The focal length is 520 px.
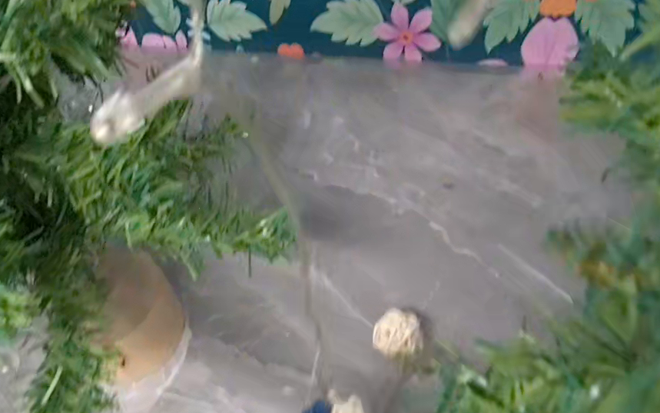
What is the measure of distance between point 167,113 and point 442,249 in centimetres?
22.5

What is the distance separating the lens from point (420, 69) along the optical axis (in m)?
0.529

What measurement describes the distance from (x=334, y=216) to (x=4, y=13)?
29.8cm

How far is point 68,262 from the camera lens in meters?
0.236

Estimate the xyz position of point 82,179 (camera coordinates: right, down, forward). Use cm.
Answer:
(-11.4, -1.2, 22.3)

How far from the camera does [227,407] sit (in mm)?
325

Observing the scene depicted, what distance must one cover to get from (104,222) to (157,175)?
3.2 centimetres

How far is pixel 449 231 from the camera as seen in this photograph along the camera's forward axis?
40.3 centimetres

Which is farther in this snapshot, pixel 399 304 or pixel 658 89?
pixel 399 304

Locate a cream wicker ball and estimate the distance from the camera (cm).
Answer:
[399, 334], 35.1 cm

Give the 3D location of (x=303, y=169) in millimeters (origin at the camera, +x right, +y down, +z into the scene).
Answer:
(-26, -29, 468)

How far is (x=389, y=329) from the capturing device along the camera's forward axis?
0.353 meters

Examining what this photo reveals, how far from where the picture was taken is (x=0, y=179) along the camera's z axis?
213mm

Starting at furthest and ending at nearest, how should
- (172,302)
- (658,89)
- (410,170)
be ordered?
(410,170), (172,302), (658,89)

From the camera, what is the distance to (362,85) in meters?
0.524

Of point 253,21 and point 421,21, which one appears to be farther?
point 253,21

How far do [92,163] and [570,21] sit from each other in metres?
0.417

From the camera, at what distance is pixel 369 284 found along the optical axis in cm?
37.9
